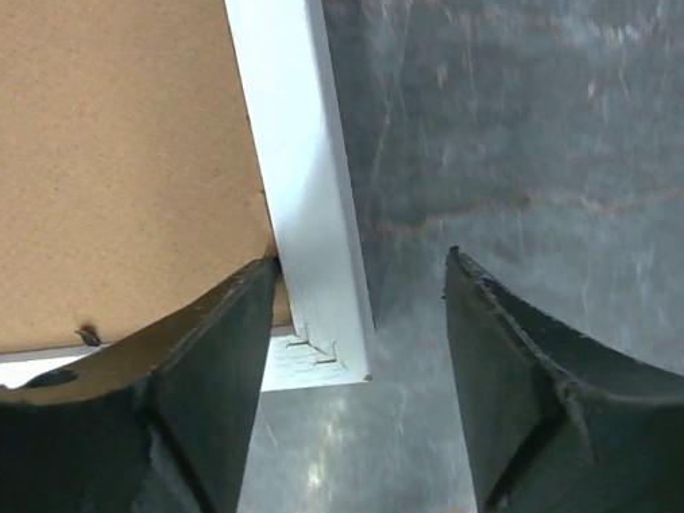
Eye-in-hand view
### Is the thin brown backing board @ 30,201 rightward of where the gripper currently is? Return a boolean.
false

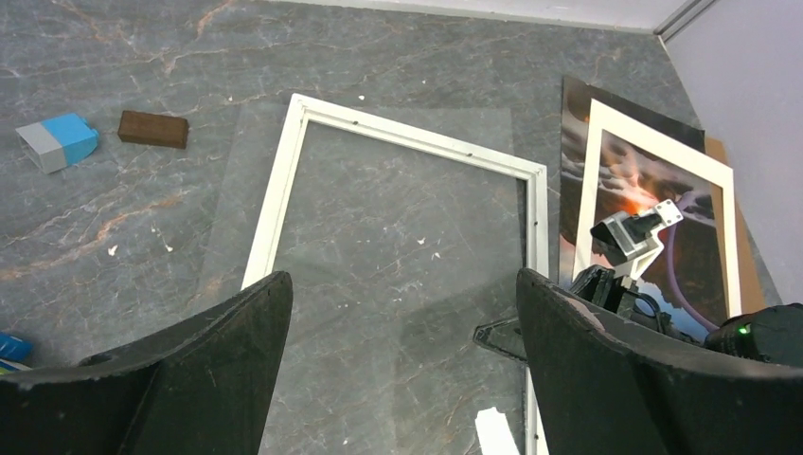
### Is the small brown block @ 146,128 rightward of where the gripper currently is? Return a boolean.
false

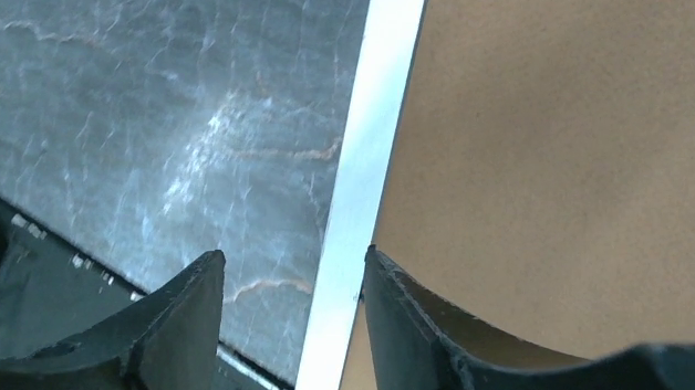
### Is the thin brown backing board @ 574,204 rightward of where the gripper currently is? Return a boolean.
true

